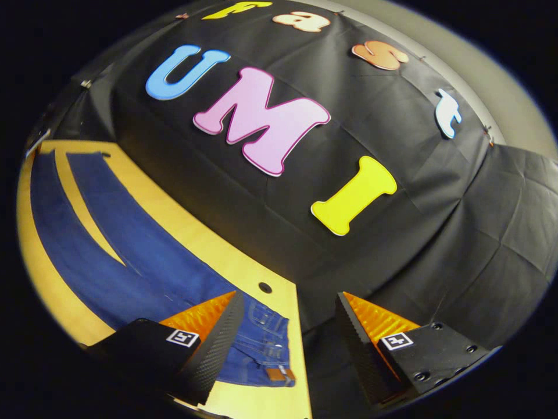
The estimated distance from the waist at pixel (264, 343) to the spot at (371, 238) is 536 millimeters.
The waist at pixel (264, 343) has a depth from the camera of 346 millimeters.
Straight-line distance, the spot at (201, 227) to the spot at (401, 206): 744 millimeters.
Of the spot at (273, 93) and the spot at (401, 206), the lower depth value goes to the spot at (273, 93).
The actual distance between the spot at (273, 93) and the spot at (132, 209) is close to 581 millimeters.
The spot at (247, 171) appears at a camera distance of 561 millimeters.
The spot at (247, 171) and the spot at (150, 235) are 359 millimeters apart.
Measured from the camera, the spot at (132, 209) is 430 millimeters away.
